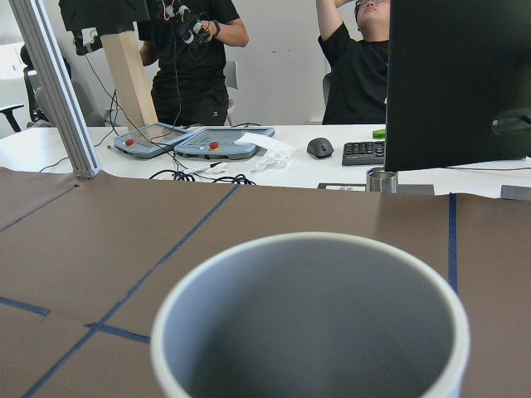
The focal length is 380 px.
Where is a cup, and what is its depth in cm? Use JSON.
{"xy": [303, 314], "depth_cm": 14.6}
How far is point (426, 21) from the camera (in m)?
0.556
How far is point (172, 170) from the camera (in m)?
1.111
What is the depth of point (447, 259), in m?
0.502
